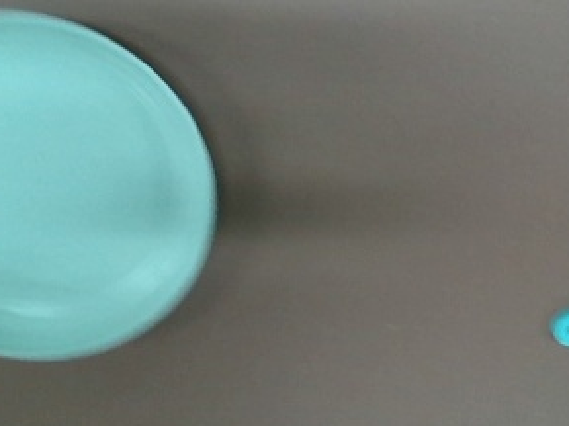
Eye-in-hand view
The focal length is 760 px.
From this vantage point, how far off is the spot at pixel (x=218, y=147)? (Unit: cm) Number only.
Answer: 43.3
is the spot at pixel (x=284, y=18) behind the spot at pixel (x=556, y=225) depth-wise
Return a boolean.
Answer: False
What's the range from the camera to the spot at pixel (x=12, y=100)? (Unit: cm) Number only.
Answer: 40.9
